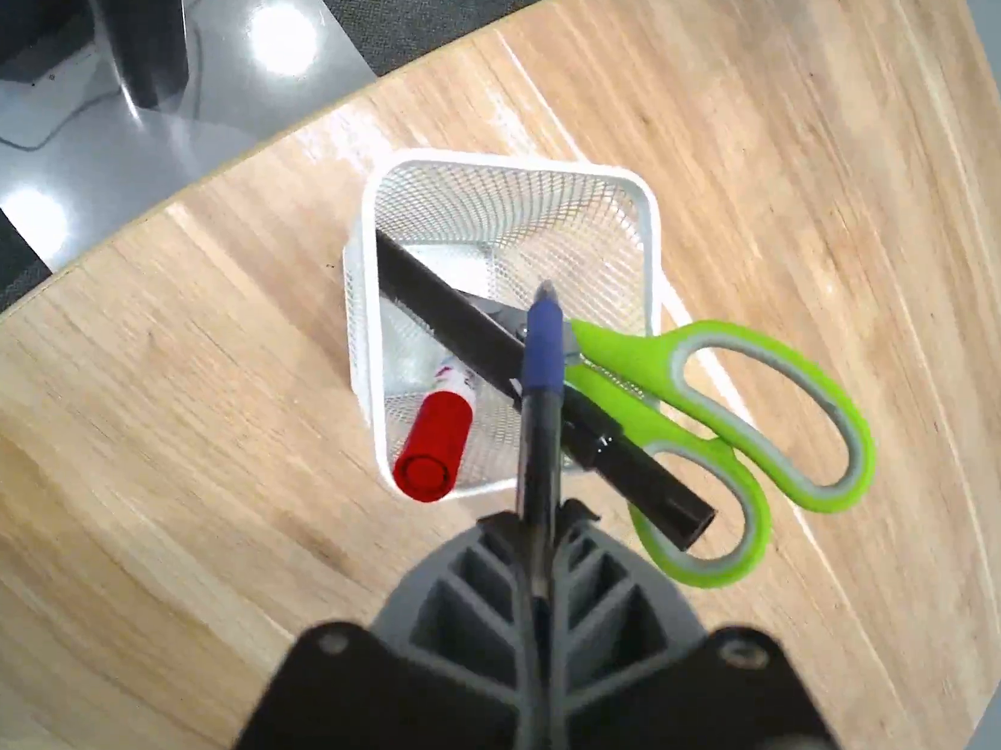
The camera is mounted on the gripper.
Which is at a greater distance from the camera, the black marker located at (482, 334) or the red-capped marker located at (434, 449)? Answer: The black marker.
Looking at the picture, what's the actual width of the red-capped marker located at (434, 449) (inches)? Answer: 0.6 in.
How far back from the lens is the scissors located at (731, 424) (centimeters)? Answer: 17.2 cm.
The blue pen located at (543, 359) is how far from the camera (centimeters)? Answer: 15.1 cm.
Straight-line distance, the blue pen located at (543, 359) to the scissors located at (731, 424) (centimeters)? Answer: 6.3 cm.
